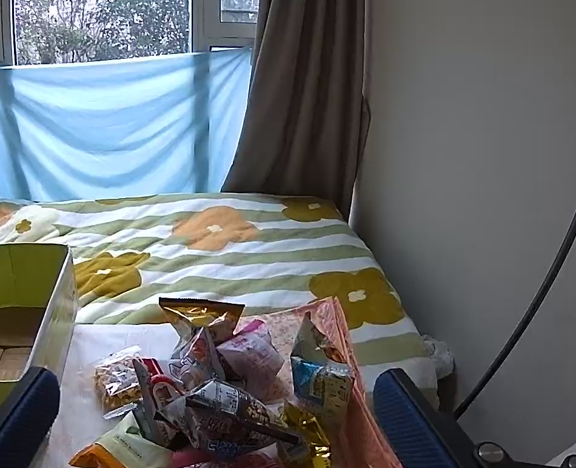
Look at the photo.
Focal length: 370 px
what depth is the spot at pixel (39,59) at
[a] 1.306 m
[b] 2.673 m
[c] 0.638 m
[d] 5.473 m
a
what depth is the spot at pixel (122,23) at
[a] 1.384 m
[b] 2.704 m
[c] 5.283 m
a
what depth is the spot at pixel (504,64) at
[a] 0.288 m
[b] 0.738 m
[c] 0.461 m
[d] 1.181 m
b
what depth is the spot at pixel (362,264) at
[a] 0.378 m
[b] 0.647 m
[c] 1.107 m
c
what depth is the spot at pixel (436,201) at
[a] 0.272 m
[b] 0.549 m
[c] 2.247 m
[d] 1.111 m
d
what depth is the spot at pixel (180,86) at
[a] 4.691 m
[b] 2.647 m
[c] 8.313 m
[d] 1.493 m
d
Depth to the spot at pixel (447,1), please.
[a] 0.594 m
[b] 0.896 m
b
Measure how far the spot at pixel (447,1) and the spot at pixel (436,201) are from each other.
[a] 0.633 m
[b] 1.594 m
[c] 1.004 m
a
